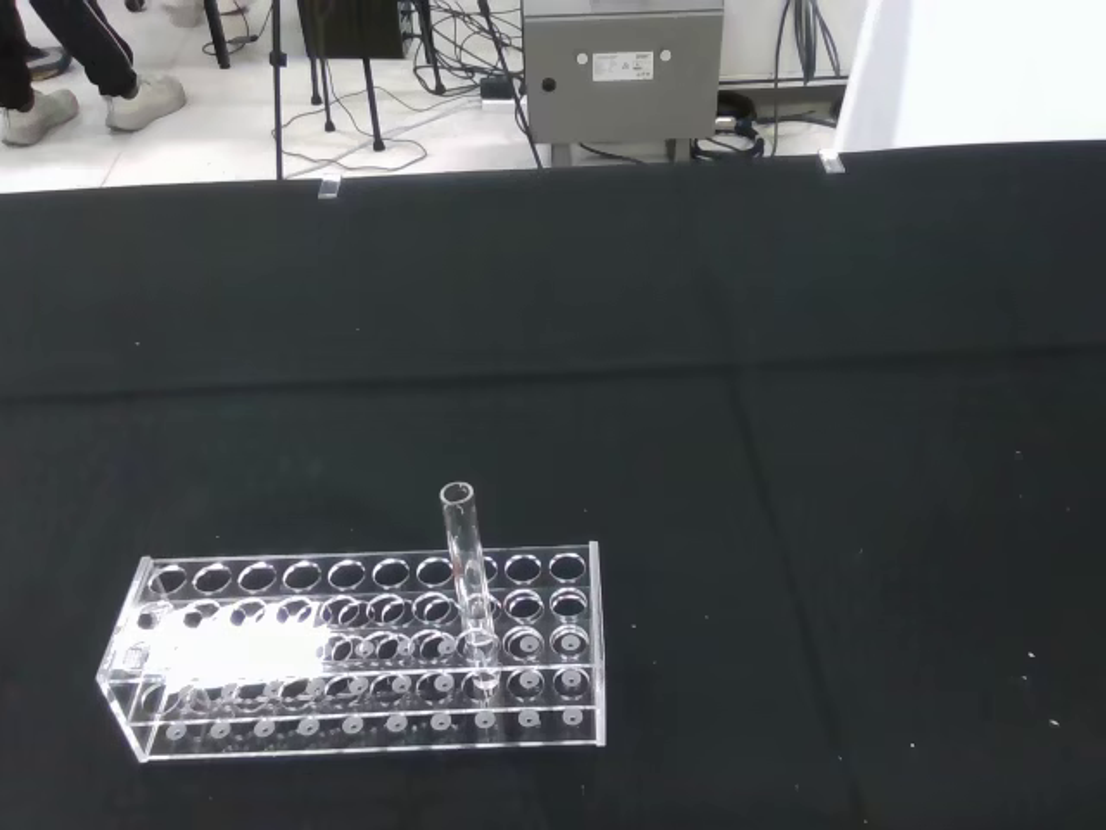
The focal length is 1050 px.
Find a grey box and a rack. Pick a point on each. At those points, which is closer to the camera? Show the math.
Grey box: pixel (622, 71), depth ≈ 206.9 cm
Rack: pixel (346, 668), depth ≈ 55.9 cm
Comparison: 55.9 < 206.9
Answer: rack
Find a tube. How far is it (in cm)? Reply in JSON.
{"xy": [462, 562], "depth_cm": 51.9}
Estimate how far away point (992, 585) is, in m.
0.642
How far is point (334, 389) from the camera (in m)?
0.798
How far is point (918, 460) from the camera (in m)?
0.725
